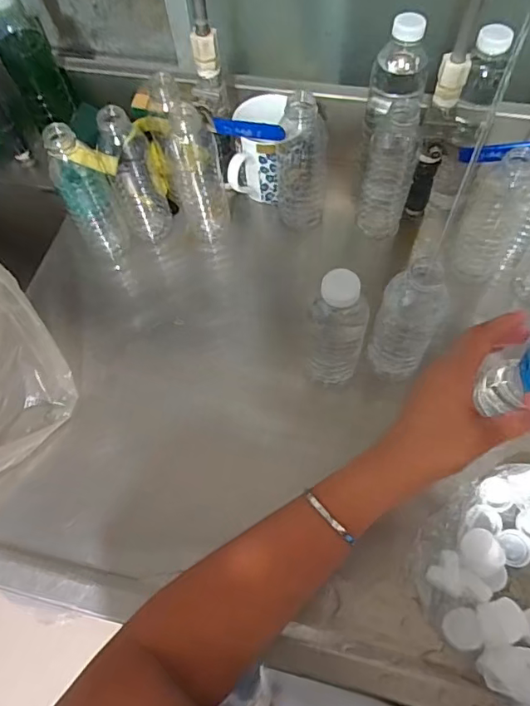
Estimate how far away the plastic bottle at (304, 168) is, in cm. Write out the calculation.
Endpoints: (303, 90), (300, 228)
Real span ≈ 15.9 cm
Span in pixels = √((303 − 300)² + (228 − 90)²) = 138 px
Focal length ≈ 510 px
Distance from the camera = focal length × real span ÷ span in pixels = 510 × 15.9 ÷ 138 = 58.8 cm
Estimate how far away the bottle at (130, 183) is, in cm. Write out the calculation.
Endpoints: (109, 105), (160, 241)
Real span ≈ 17.4 cm
Span in pixels = √((160 − 109)² + (241 − 105)²) = 145 px
Distance from the camera = focal length × real span ÷ span in pixels = 510 × 17.4 ÷ 145 = 61.2 cm
